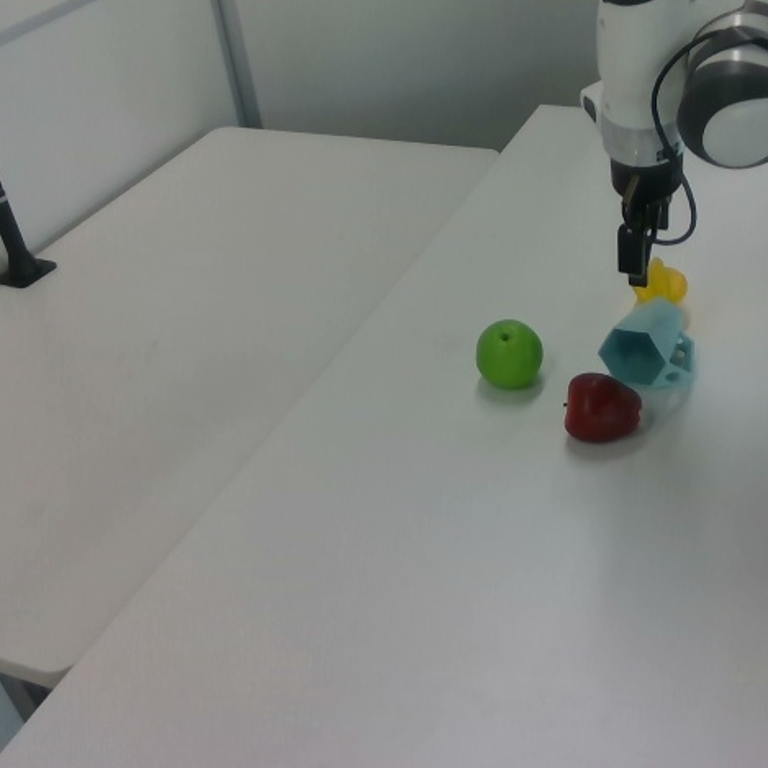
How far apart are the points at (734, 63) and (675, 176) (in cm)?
19.6
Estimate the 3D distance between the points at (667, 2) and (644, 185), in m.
0.203
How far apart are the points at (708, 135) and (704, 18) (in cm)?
11.6
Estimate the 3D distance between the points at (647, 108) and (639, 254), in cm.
16.5
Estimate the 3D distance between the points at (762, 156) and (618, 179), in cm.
20.2
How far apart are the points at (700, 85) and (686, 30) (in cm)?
7.8
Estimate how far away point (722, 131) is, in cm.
83.3
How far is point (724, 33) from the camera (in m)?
0.860
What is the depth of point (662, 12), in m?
0.857
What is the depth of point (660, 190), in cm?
101.8
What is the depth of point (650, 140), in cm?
95.7
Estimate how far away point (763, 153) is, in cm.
84.6
